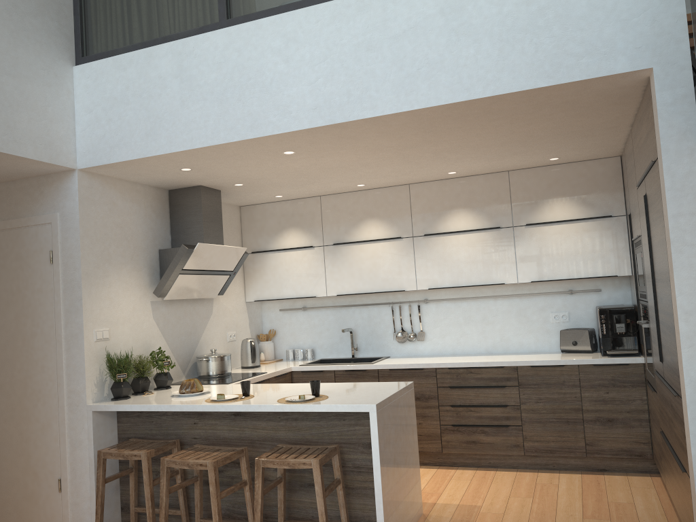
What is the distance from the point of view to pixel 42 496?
402 centimetres

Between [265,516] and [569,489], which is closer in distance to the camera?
[265,516]

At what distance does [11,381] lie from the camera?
4.15 metres

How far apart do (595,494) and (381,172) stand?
9.05ft

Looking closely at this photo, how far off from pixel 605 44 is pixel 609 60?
0.27 feet

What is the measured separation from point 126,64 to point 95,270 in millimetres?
1376

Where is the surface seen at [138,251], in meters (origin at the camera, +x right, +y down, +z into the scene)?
(-1.57, -0.07, 4.50)

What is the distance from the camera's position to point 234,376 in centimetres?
490

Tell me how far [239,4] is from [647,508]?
157 inches

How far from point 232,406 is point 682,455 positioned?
2392mm

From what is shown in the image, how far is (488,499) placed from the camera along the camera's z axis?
13.4 ft

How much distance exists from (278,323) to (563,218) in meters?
2.91

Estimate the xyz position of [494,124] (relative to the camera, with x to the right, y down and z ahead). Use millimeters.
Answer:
(876, -815, 3604)

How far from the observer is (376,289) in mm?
5429

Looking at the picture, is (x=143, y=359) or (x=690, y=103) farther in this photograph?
(x=143, y=359)

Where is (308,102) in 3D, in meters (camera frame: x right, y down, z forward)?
(-0.23, -0.90, 3.43)

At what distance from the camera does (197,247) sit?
4.56 m

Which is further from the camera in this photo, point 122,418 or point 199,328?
point 199,328

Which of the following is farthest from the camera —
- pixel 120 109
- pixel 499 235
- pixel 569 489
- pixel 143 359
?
pixel 499 235

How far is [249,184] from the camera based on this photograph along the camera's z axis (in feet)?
16.1

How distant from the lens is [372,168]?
459 cm

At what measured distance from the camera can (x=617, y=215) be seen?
15.6 feet

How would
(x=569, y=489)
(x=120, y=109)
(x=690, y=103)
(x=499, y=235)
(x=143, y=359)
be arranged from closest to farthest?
(x=690, y=103) < (x=120, y=109) < (x=569, y=489) < (x=143, y=359) < (x=499, y=235)
